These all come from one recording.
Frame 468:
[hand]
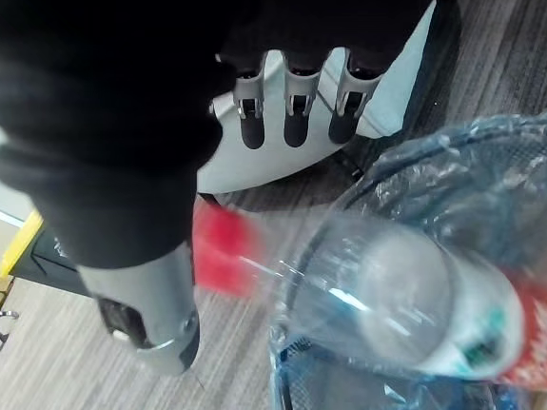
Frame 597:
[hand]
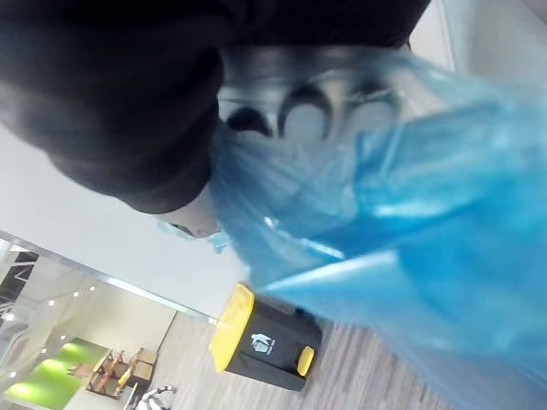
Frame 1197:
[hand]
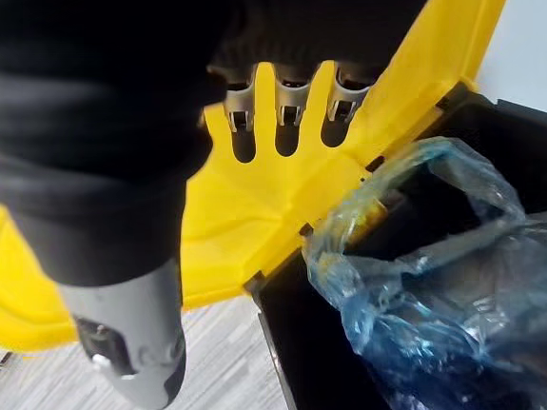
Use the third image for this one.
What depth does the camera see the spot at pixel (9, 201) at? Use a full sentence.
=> The spot at pixel (9, 201) lies at roughly 4.0 centimetres from the camera.
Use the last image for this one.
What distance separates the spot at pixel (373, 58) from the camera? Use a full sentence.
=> The camera sees the spot at pixel (373, 58) at a depth of 6.6 centimetres.
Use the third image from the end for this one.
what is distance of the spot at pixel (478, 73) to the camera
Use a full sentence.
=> The photo places the spot at pixel (478, 73) at a depth of 55.7 centimetres.
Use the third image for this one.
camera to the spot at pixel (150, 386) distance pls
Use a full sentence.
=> The camera is separated from the spot at pixel (150, 386) by 7.3 centimetres.
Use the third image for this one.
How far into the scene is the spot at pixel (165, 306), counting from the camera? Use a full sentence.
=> The photo places the spot at pixel (165, 306) at a depth of 6.3 centimetres.
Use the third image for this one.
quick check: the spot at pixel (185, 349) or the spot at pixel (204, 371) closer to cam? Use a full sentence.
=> The nearer to the camera, of the spot at pixel (185, 349) and the spot at pixel (204, 371), is the spot at pixel (185, 349).
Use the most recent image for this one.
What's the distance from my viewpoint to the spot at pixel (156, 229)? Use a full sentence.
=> Measured from the camera, the spot at pixel (156, 229) is 5.3 centimetres away.
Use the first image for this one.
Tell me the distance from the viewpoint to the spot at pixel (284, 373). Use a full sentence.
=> The estimated depth of the spot at pixel (284, 373) from the camera is 17.5 centimetres.
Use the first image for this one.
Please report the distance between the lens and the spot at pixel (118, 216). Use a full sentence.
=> From where the picture was taken, the spot at pixel (118, 216) is about 5.0 centimetres away.
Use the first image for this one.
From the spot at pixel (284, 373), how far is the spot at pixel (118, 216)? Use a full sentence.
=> The segment joining the spot at pixel (284, 373) and the spot at pixel (118, 216) has a length of 16.5 centimetres.
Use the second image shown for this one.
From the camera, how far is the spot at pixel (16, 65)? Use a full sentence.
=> The distance from the camera to the spot at pixel (16, 65) comes out to 8.7 centimetres.
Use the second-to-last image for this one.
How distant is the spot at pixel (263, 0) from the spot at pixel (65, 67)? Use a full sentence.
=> The estimated distance from the spot at pixel (263, 0) to the spot at pixel (65, 67) is 7.7 centimetres.
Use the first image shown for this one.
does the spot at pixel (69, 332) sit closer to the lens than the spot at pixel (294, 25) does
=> no
